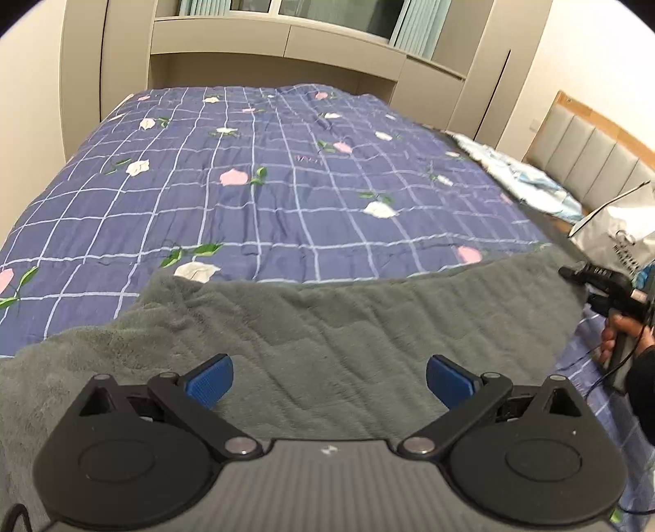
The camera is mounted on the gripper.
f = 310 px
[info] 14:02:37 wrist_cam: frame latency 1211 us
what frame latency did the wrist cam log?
the wrist cam logged a frame latency of 1211 us.
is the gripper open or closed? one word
open
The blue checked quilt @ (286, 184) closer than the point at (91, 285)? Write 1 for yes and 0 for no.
0
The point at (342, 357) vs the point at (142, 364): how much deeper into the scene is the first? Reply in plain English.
59 mm farther.
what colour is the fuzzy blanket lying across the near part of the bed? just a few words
plain grey
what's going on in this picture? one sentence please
a gripper is facing a bed with a checked floral cover and a fuzzy blanket across it, while someone's hand holds a black device off to the right.
